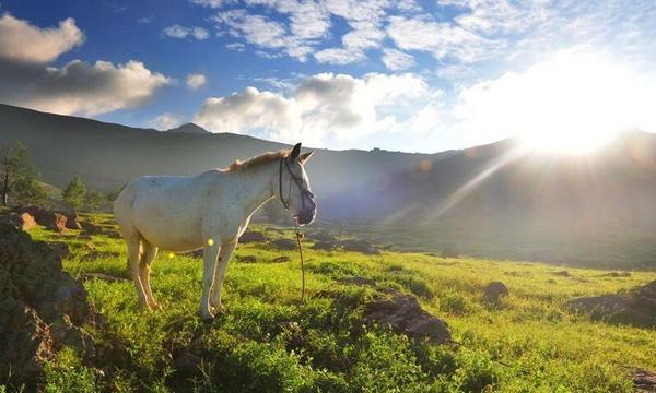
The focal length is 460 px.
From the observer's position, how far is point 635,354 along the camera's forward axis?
12.8 m

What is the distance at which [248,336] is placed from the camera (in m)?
8.50

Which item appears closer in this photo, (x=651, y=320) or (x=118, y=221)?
(x=118, y=221)

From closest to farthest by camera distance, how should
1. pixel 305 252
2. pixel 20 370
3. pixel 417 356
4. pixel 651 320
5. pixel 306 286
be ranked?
pixel 20 370, pixel 417 356, pixel 306 286, pixel 651 320, pixel 305 252

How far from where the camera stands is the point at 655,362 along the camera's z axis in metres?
12.3

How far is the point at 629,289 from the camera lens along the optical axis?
2617cm

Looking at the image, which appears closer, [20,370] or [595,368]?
[20,370]

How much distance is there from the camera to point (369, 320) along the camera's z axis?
10.2 m

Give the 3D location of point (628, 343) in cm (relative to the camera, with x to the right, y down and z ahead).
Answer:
(968, 474, 1468)

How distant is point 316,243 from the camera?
158 ft

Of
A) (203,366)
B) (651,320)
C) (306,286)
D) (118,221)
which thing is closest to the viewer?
(203,366)

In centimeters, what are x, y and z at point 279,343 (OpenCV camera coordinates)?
(-85, 258, 799)

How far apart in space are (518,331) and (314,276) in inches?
333

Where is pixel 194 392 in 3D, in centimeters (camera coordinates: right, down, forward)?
(-194, 284, 660)

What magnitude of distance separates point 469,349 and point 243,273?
8747 millimetres

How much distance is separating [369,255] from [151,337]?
3466 centimetres

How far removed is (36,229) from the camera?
114 ft

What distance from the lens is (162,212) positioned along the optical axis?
952 centimetres

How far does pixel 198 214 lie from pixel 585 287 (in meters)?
30.1

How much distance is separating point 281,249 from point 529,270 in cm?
2683

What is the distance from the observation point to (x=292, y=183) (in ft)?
31.0

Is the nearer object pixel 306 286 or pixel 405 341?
pixel 405 341

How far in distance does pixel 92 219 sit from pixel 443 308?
5798 cm
